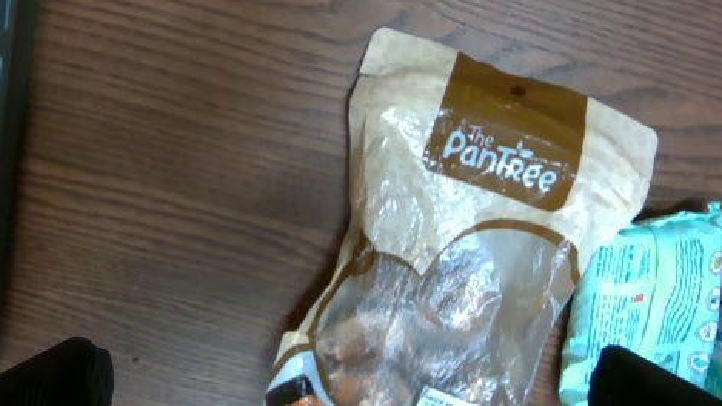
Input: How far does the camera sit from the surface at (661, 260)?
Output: 0.256 m.
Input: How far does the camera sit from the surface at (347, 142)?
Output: 0.261 m.
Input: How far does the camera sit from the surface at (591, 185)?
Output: 0.235 m.
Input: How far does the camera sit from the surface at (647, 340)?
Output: 0.270 m.
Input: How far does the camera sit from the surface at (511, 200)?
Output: 0.236 m.
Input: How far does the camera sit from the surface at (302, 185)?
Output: 0.263 m.
